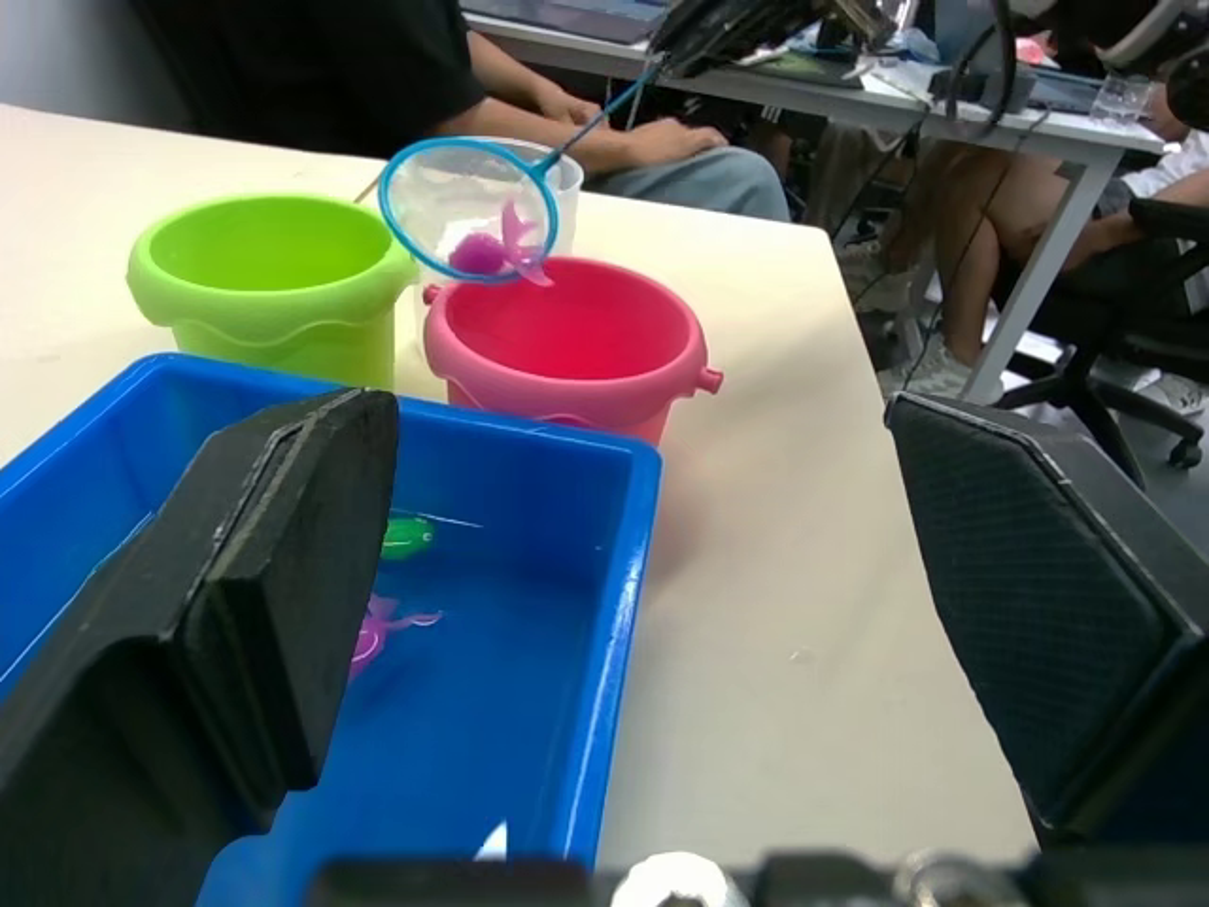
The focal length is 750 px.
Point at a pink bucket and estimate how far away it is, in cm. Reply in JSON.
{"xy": [601, 348], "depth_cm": 35.3}
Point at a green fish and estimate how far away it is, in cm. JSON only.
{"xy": [408, 533], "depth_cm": 28.3}
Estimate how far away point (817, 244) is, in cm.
66.2
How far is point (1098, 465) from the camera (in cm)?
7.0
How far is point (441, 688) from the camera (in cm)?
24.3
